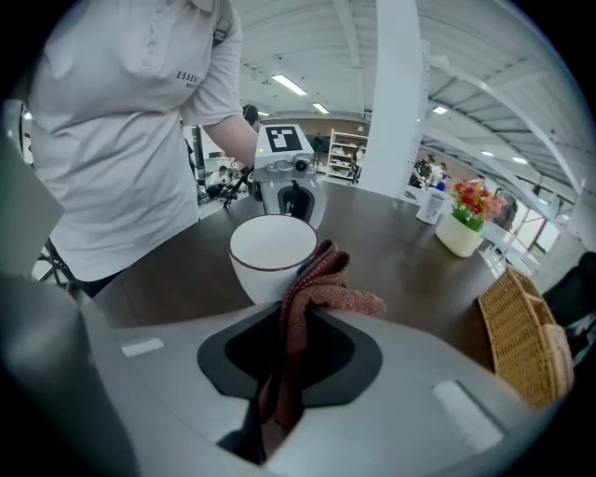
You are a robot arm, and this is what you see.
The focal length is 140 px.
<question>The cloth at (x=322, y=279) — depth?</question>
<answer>about 101 mm</answer>
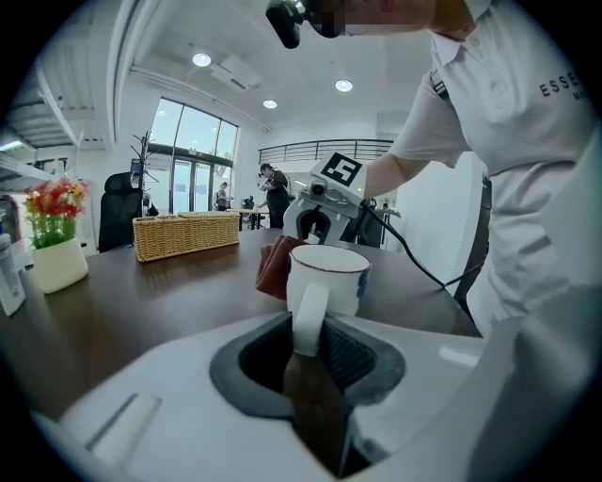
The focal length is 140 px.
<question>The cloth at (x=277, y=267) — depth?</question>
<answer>about 143 mm</answer>
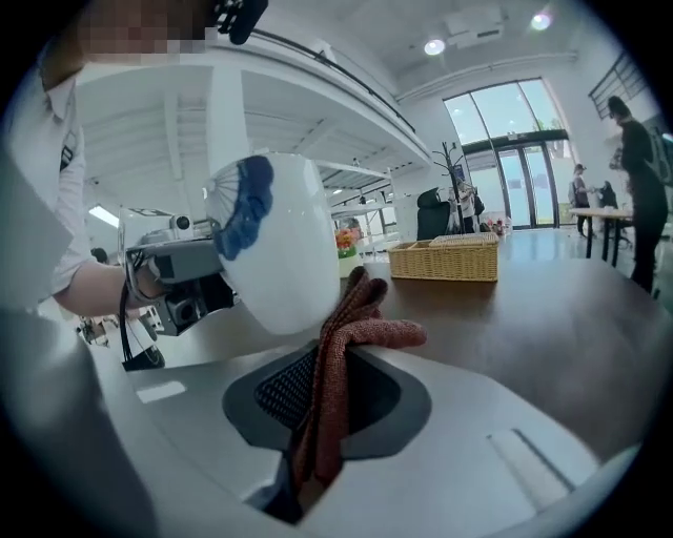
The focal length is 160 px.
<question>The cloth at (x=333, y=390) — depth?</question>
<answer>about 83 mm</answer>
